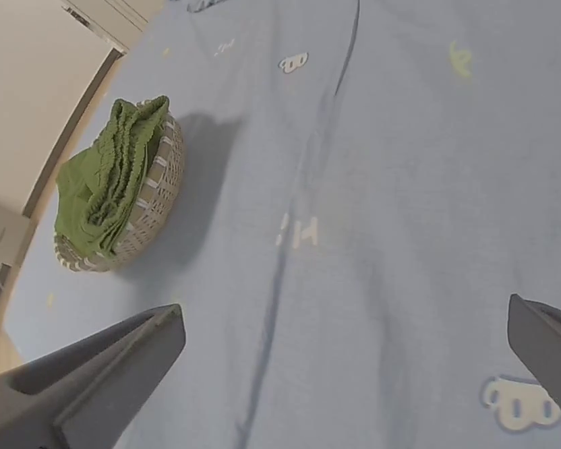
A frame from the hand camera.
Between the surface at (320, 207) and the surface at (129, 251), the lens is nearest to the surface at (320, 207).
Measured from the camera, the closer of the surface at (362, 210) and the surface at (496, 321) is the surface at (496, 321).
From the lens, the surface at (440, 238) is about 24.9 cm away.
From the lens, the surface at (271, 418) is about 29.2 cm away.
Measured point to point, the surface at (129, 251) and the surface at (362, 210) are 31.0 cm apart.
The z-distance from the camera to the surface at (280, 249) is 34.5 cm.
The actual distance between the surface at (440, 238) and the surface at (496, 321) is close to 7.3 cm.
